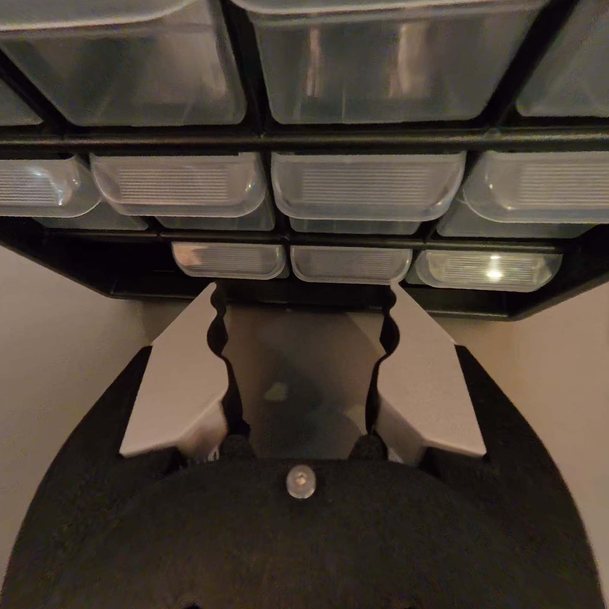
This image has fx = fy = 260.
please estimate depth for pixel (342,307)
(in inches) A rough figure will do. Approx. 6 in.
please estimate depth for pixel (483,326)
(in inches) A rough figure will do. Approx. 6 in.
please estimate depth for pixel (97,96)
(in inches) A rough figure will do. Approx. 3 in.
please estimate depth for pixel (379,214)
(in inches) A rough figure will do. Approx. 3 in.
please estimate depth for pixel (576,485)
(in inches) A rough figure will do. Approx. 5 in.
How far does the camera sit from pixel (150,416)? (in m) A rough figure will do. Approx. 0.06 m.
